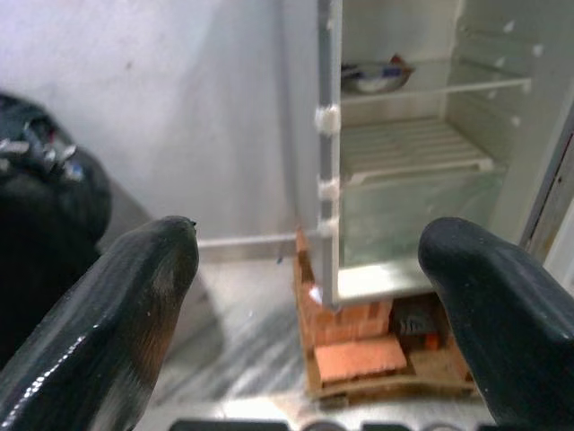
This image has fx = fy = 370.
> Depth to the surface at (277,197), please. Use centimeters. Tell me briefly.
Somewhere near 108.6 cm.
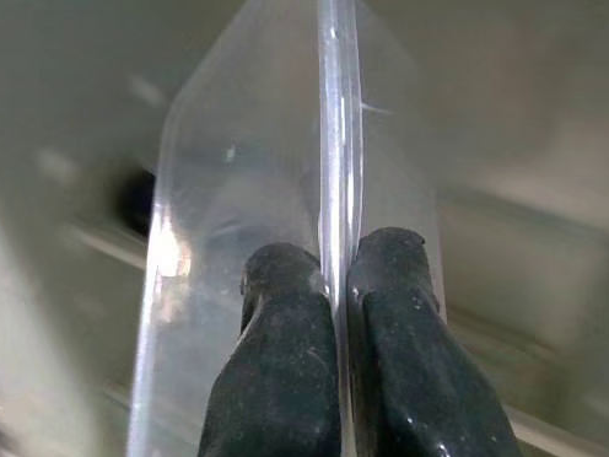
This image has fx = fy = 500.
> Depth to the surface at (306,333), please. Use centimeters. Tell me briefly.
Somewhere near 6.5 cm.
